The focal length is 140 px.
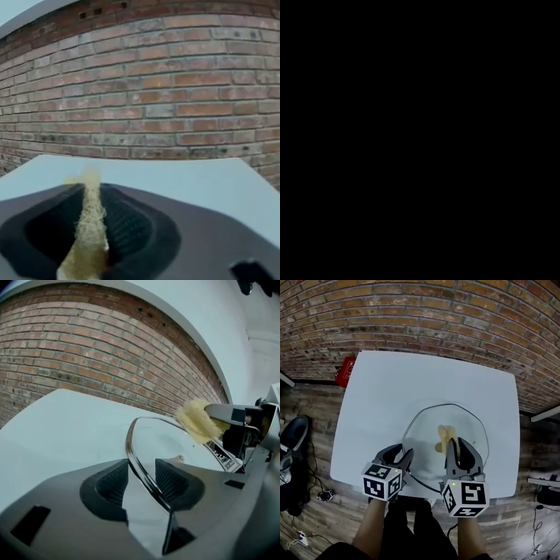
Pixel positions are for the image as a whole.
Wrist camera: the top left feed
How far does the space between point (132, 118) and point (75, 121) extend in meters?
0.266

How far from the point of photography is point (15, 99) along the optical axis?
569 mm

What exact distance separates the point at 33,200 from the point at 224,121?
2.119 ft

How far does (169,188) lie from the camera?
14.93 inches

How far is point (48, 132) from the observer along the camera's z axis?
0.621 m

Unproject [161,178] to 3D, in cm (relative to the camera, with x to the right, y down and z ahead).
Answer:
(6.4, 11.1, 42.2)

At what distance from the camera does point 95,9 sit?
1.382 feet

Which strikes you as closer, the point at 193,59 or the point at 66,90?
the point at 193,59

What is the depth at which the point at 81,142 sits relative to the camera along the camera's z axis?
624 millimetres

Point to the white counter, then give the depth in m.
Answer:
[195,184], 0.390 m

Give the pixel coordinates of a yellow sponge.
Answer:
(85, 218)

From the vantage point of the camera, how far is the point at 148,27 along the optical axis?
45.4 centimetres

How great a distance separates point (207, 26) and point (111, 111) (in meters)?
0.523

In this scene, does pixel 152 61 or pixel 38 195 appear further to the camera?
pixel 152 61

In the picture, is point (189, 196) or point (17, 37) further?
point (17, 37)

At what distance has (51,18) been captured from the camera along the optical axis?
16.68 inches

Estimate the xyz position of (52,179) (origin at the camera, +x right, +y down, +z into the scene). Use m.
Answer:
(-0.262, 0.135, 0.380)

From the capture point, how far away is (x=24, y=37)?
0.447 metres

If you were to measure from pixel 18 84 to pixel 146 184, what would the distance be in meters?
0.808
